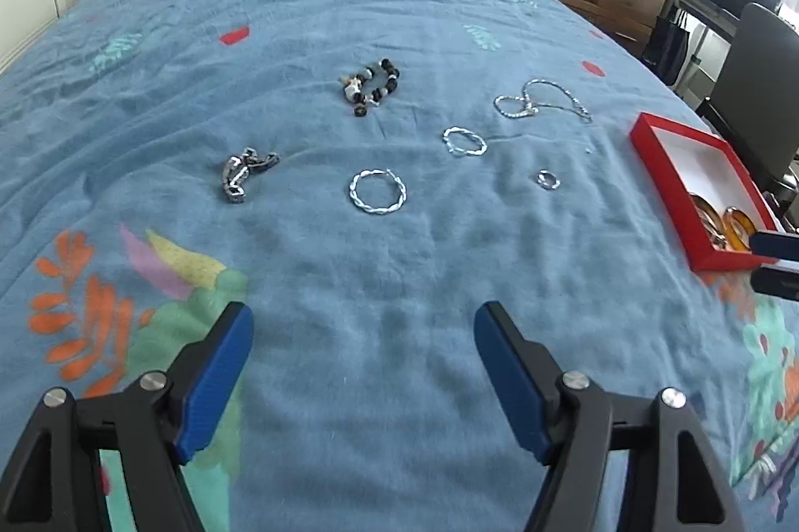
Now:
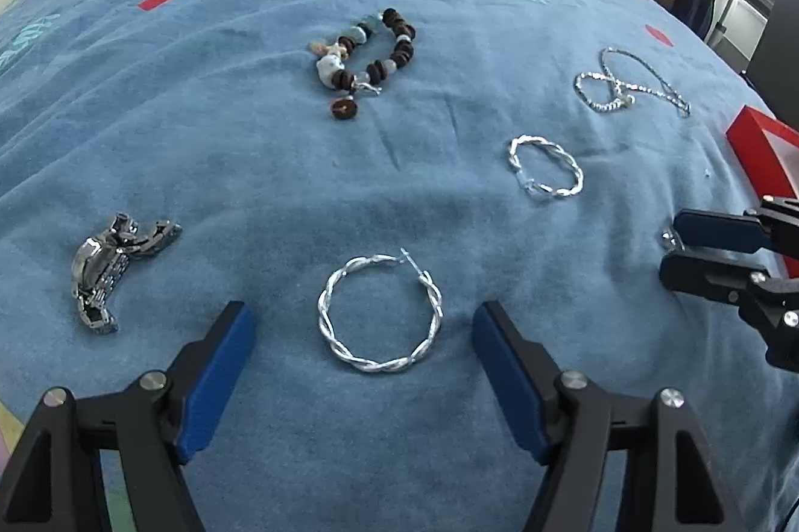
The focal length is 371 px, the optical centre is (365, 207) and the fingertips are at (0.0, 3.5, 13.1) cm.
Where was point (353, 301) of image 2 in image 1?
[365, 186]
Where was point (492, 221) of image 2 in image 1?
[430, 161]
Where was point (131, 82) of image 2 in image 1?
[236, 89]
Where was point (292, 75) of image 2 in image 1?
[331, 93]
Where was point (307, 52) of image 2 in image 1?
[339, 82]
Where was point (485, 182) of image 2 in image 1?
[428, 145]
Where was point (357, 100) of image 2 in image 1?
[366, 108]
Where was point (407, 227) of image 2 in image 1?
[388, 161]
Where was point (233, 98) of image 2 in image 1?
[301, 102]
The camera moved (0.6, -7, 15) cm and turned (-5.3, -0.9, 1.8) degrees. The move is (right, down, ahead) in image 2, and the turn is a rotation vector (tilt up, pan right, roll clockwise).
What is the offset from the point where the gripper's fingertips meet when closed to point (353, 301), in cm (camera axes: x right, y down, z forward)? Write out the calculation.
In image 1: (365, 186)
Lens distortion: small
With the camera's turn undone = (365, 186) rotated by (5.3, 0.9, -1.8) degrees = (370, 151)
Parallax in y = 151 - 301 = -150 px
Pixels from centre = 151 - 207 = -56 px
Depth = (focal length · move down - pixels from centre · move ahead) / parallax = (371 · (-7) - (-56) · 15) / (-150) = (-2597 - (-840)) / (-150) = -1757 / (-150) = 11.7 cm
Right of the camera = (x - centre x) · depth / focal length = (353 - 365) · 11.7 / 371 = -0.4 cm
Down from the camera = (y - centre y) · depth / focal length = (301 - 207) · 11.7 / 371 = 3.0 cm
Offset = (right, down, depth) - fingertips = (-0.4, 3.0, 11.7) - (0.0, 3.5, 13.1) = (-0.4, -0.5, -1.4) cm
If I closed now, would that point be between the fingertips? yes
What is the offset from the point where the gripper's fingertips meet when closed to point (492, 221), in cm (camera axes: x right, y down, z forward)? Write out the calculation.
In image 1: (430, 161)
Lens distortion: small
With the camera's turn undone = (430, 161) rotated by (5.3, 0.9, -1.8) degrees = (435, 123)
Parallax in y = 123 - 221 = -98 px
Pixels from centre = 123 - 207 = -84 px
Depth = (focal length · move down - pixels from centre · move ahead) / parallax = (371 · (-7) - (-84) · 15) / (-98) = (-2597 - (-1260)) / (-98) = -1337 / (-98) = 13.6 cm
Right of the camera ≈ 4.9 cm
Down from the camera ≈ 0.5 cm
Offset = (right, down, depth) - fingertips = (4.9, 0.5, 13.6) - (0.0, 3.5, 13.1) = (4.9, -3.0, 0.5) cm
If I closed now, would that point be between the fingertips? no
